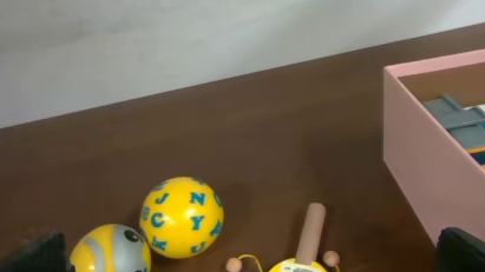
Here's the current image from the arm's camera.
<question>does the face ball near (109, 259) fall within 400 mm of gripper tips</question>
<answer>Yes.</answer>
